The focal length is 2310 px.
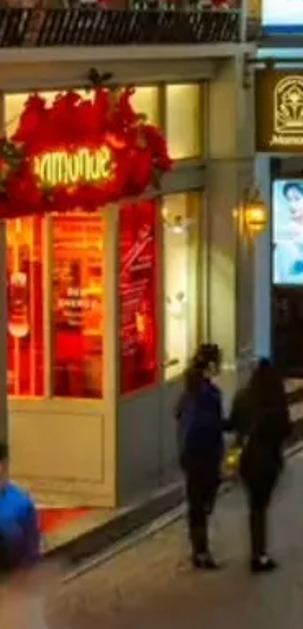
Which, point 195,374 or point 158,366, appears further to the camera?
point 158,366

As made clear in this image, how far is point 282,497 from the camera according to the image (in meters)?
21.0

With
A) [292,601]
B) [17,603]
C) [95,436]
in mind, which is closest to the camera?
[17,603]

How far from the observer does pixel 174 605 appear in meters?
16.4

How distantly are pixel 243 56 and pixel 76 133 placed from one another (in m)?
4.22

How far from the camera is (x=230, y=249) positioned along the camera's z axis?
72.0 feet

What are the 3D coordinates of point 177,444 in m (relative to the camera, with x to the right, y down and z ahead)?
(0.22, 1.07, 19.08)

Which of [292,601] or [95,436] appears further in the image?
[95,436]

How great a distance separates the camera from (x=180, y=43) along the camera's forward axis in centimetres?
2051

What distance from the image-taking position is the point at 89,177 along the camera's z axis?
18479 mm

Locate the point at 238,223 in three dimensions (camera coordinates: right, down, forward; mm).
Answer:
(821, -860, 21863)

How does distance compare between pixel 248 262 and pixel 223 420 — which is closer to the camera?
pixel 223 420

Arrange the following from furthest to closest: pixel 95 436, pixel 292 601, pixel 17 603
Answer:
pixel 95 436 → pixel 292 601 → pixel 17 603

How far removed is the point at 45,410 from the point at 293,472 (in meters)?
3.30

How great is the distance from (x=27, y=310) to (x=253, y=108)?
380 centimetres

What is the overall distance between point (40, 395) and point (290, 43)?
17.3 feet

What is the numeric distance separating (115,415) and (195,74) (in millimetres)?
3618

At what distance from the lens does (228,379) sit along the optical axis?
22.5 meters

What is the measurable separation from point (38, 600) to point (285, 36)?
12673 mm

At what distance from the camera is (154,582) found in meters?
17.3

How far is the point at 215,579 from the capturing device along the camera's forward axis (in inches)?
683

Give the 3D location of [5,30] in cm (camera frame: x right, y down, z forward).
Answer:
(-107, -208, 1701)

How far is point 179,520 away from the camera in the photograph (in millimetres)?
19887
